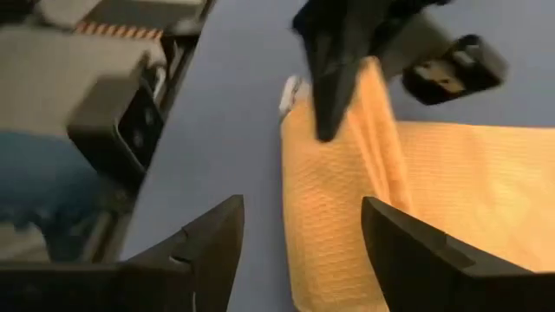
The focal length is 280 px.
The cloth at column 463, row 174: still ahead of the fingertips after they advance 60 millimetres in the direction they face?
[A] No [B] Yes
B

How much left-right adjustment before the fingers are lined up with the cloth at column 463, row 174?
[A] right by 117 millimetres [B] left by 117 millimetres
A

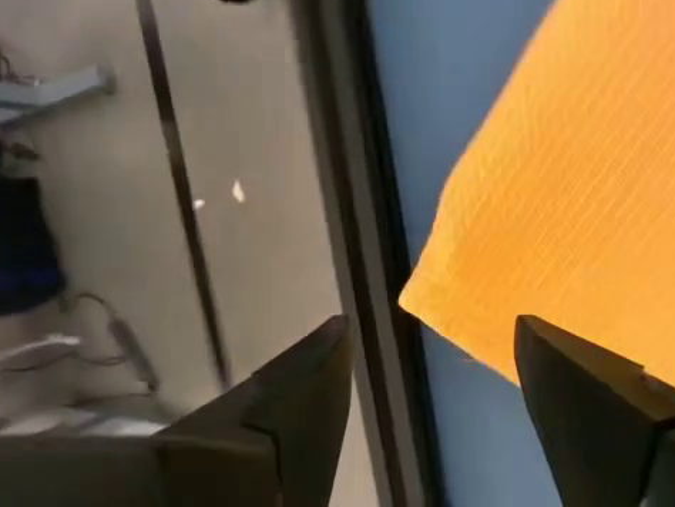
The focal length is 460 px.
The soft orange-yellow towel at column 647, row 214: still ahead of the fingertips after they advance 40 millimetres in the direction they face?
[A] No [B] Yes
A

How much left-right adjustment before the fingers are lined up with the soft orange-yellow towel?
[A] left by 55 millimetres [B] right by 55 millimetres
B

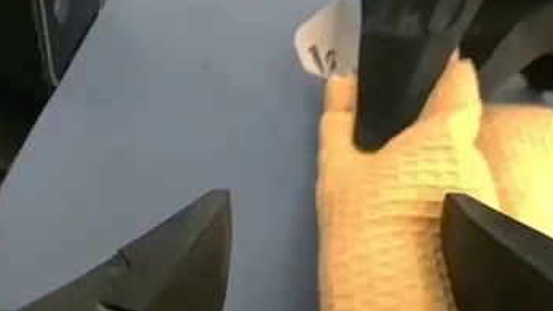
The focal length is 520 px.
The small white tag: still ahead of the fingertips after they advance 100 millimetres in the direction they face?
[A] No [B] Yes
A

